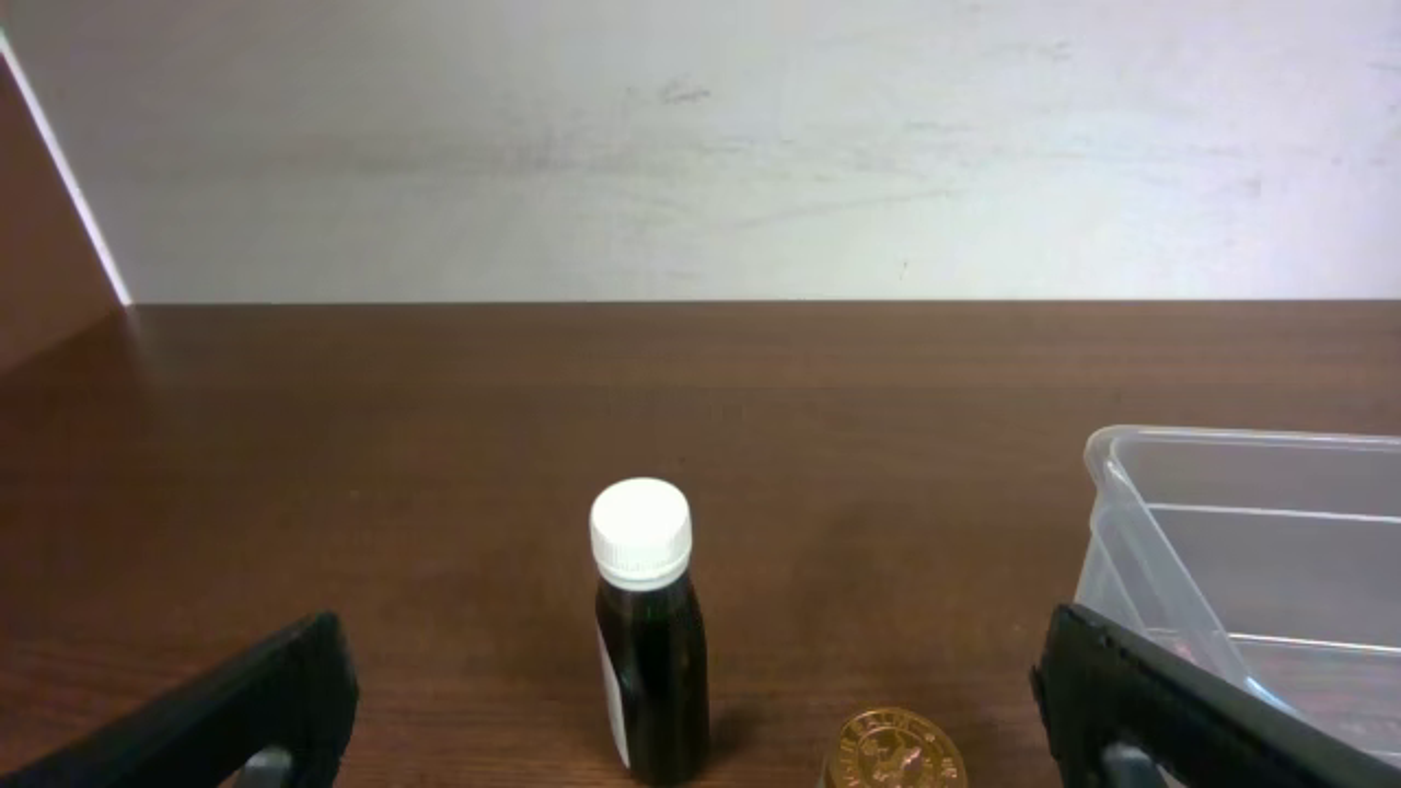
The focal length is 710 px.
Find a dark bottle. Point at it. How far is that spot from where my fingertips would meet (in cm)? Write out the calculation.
Where the fingertips would meet: pixel (695, 647), depth ≈ 9.5 cm
Dark bottle: pixel (640, 517), depth ≈ 20.8 cm
Forward = object depth − fingertip depth = 20.8 − 9.5 = 11.3 cm
Right of the fingertips ≈ -1.7 cm
Down from the fingertips ≈ 0.2 cm
Distance = √(forward² + right² + down²) = √(11.3² + (-1.7)² + 0.2²) = 11.4 cm
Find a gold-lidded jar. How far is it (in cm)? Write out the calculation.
Position in the image: (892, 751)
Opposite edges: (830, 747), (953, 747)
Span in the image = 953 − 830 = 123 px
Physical span ≈ 3.6 cm
Distance from the camera = focal length × physical span / span in the image = 710 × 3.6 / 123 = 20.8 cm
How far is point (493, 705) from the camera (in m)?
0.280
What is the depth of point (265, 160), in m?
0.576
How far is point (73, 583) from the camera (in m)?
0.343
